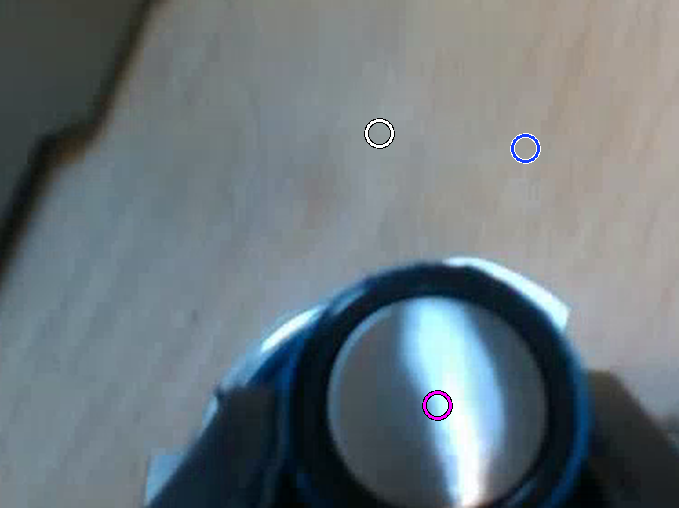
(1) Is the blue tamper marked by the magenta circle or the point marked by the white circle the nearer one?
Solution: The blue tamper marked by the magenta circle
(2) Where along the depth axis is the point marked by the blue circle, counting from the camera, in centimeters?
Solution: About 22 cm
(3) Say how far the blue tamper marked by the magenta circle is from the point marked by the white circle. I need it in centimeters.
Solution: About 14 cm
